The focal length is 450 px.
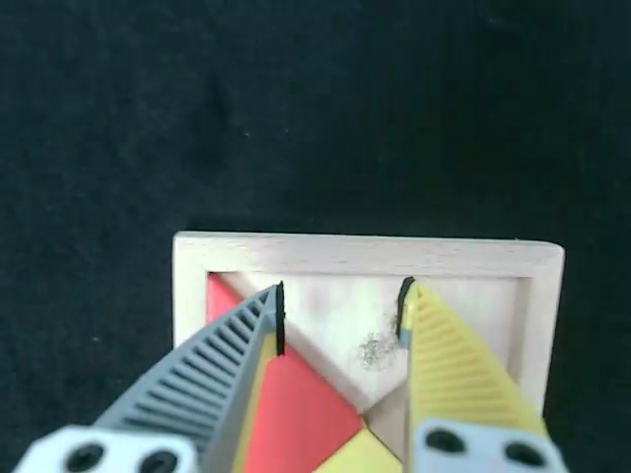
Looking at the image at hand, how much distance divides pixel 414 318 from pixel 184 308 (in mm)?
66

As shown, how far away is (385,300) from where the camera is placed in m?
0.14

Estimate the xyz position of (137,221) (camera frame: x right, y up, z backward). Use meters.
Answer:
(-0.048, 0.003, -0.128)

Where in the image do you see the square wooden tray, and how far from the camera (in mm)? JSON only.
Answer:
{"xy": [365, 251], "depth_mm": 134}

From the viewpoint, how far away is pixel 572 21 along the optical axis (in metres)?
0.13

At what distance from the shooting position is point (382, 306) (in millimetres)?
138

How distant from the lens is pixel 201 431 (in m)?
0.08

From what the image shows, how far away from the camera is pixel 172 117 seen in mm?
124

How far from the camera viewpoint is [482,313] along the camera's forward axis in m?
0.14

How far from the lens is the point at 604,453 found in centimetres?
15.7

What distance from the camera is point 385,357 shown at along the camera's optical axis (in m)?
0.14

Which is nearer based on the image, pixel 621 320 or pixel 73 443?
pixel 73 443

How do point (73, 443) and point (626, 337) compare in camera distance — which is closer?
point (73, 443)

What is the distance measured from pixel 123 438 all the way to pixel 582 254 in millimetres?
138

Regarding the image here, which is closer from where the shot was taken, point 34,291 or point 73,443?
point 73,443

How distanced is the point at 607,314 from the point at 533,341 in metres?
0.03

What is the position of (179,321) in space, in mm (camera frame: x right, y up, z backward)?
(-37, -27, -132)

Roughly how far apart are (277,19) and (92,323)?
10.1 centimetres
